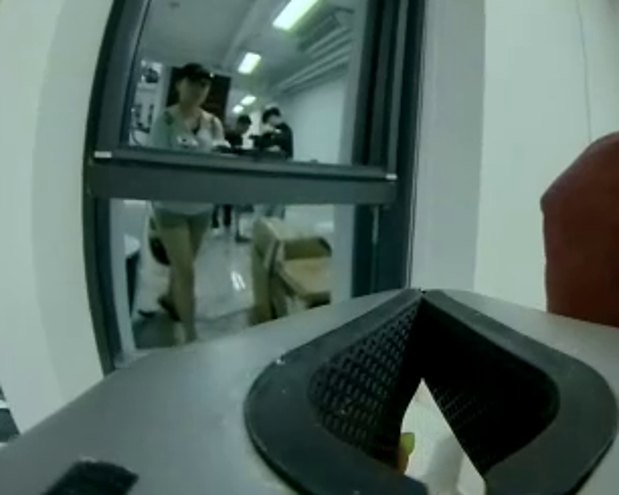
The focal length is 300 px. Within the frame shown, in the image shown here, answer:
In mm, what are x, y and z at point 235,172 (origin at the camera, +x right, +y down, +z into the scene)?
(-163, -154, 673)

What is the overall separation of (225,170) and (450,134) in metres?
0.533

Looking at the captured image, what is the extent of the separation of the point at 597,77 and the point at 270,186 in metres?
1.447

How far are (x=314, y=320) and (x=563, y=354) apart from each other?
0.069m

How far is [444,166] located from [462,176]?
0.067 m

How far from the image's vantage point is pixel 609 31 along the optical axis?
0.816m

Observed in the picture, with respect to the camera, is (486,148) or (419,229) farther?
(419,229)

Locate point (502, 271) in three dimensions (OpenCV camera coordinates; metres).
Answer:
(0.474, 0.089, 0.693)

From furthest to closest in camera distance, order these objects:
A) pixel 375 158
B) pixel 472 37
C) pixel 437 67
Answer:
pixel 375 158 → pixel 437 67 → pixel 472 37

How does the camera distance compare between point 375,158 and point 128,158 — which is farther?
point 375,158

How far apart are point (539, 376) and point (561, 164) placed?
41.42 inches

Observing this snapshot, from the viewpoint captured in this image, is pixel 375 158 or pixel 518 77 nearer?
pixel 518 77

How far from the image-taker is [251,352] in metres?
0.084

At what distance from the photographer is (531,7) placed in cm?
53.7

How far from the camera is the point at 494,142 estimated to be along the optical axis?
1.917 feet

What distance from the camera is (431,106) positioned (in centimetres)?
70.0

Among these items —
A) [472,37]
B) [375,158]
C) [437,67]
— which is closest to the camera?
[472,37]

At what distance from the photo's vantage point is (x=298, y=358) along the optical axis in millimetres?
80

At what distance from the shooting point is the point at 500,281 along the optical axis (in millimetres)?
699

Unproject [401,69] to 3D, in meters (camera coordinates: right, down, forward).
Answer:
(0.239, -0.493, 0.729)

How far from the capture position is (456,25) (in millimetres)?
570

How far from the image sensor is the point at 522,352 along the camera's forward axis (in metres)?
0.064

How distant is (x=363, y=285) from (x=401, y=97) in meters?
0.618
